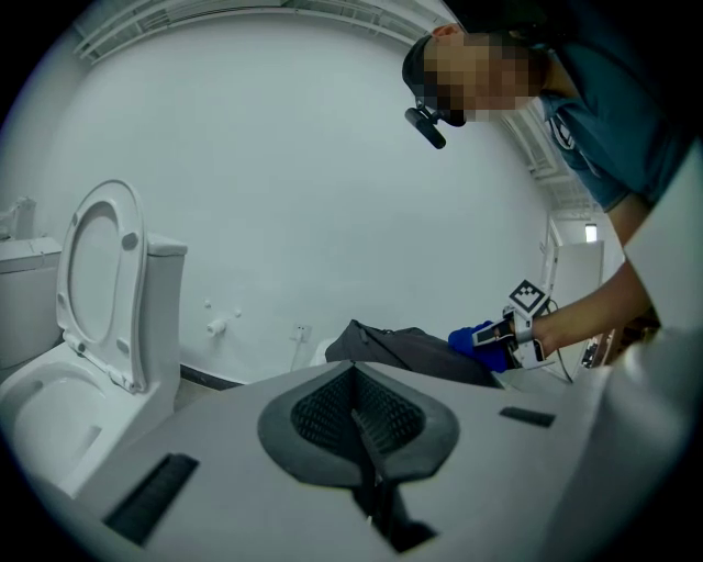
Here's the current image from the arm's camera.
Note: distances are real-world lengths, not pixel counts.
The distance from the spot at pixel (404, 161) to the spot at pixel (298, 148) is 52.5 centimetres.
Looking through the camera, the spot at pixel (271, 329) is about 68.1 centimetres away.
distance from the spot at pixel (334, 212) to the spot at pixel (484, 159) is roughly 126.3 centimetres
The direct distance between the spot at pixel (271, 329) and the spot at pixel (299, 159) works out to 75.7 centimetres.
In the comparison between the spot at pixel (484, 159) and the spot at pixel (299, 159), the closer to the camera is the spot at pixel (299, 159).
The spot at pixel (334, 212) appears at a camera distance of 67.8 centimetres.
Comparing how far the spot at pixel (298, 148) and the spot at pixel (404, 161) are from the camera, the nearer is the spot at pixel (298, 148).
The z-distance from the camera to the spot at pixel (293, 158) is 60.0 centimetres.
